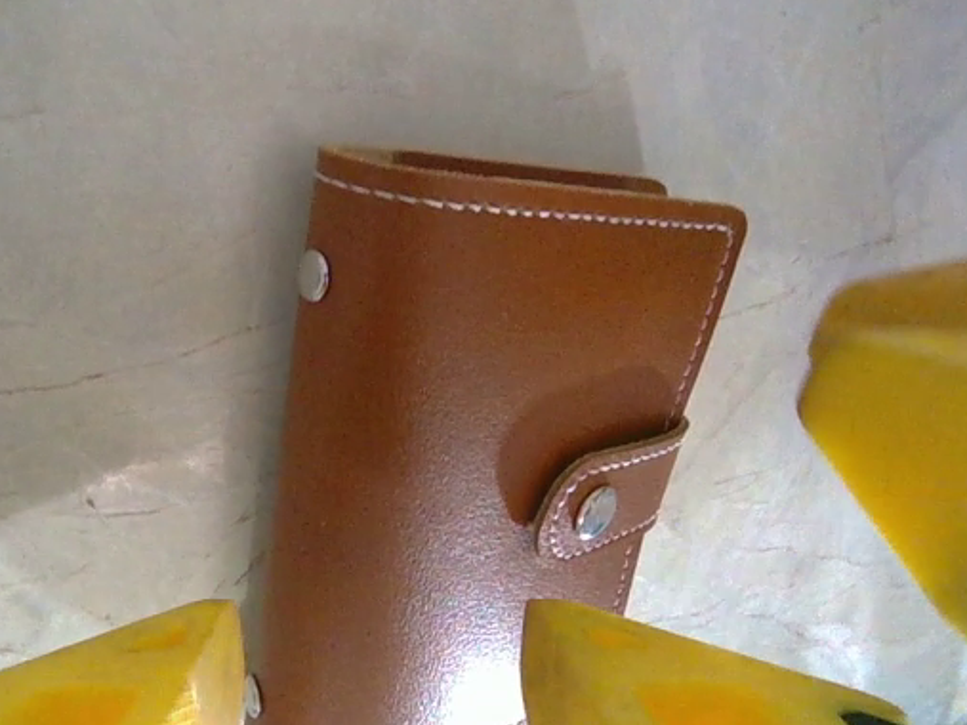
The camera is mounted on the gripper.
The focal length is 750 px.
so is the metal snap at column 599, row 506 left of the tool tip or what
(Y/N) N.
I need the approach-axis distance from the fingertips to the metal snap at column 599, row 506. 1.3in.
